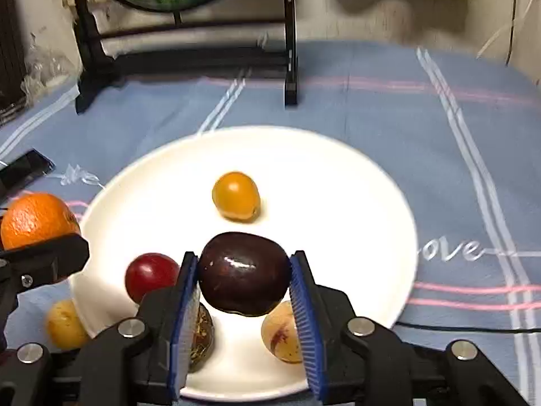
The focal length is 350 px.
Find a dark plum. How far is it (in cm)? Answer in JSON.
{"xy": [244, 273], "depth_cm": 10.0}
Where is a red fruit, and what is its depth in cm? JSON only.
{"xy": [151, 277], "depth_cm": 20.4}
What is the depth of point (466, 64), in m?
0.50
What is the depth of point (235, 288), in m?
0.10
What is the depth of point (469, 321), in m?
0.18
